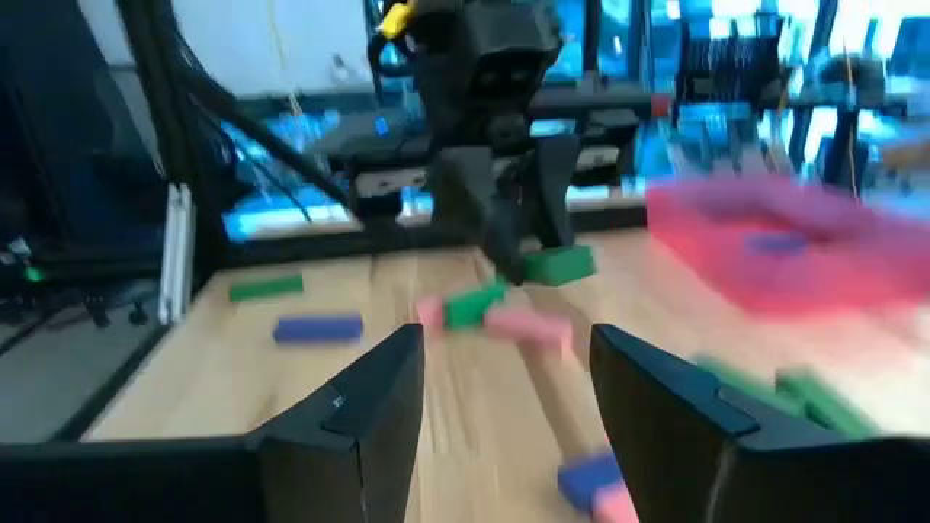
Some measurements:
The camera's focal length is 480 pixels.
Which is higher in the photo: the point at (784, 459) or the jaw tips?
The jaw tips.

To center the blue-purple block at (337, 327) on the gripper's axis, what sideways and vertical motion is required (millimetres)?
132 millimetres to the left, 144 millimetres down.

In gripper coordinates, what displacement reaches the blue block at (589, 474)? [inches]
2.0 inches to the right, 5.7 inches down, 4.1 inches forward.

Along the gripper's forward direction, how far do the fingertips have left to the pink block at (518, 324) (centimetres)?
26.7 centimetres.

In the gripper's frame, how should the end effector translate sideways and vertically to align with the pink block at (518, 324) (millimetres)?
25 millimetres to the right, 138 millimetres down.

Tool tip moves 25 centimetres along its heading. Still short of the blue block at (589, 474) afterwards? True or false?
False.

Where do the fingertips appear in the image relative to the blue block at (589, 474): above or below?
Above.

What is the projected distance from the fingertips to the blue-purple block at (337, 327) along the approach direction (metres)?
0.273 metres.

